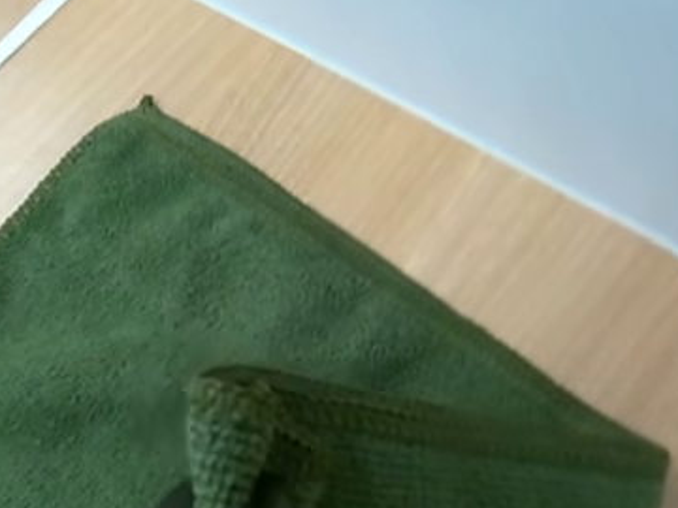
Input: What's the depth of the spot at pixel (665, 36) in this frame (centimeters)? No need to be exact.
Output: 16
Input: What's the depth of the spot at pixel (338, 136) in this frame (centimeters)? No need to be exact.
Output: 26
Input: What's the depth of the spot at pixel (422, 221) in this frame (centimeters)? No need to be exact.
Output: 23
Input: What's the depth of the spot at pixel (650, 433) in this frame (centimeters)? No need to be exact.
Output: 19
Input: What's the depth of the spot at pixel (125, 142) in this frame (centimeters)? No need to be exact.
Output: 27
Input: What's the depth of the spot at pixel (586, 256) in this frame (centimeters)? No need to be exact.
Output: 22
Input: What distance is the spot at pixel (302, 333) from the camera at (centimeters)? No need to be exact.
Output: 22
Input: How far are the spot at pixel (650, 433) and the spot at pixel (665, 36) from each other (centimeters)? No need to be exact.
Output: 10
